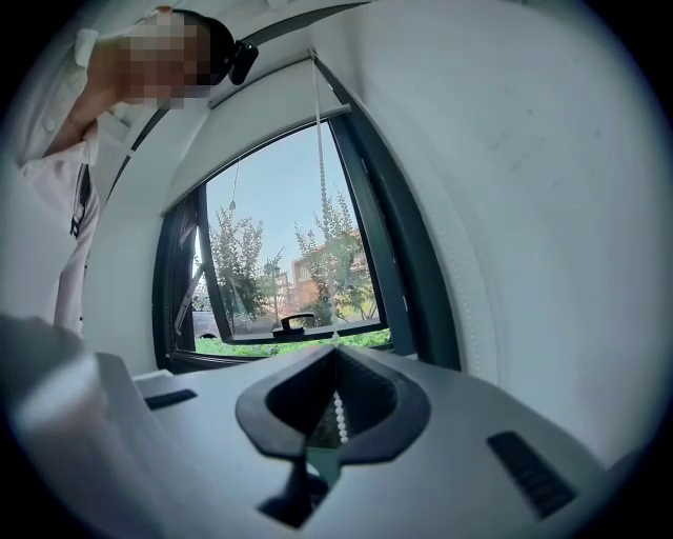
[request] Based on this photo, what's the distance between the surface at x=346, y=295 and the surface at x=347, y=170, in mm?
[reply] 340
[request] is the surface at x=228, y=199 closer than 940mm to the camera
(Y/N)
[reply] Y
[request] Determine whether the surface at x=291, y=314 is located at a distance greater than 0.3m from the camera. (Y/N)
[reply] Y
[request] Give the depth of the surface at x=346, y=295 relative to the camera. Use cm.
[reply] 47.9
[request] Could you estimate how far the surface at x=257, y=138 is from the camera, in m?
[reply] 0.463
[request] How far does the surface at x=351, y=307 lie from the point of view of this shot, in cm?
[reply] 47.5
